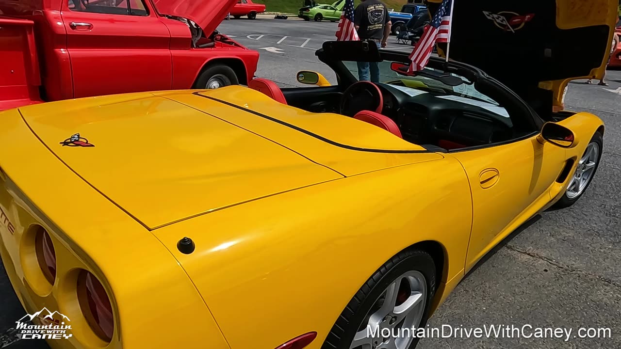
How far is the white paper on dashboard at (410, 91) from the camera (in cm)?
313.9
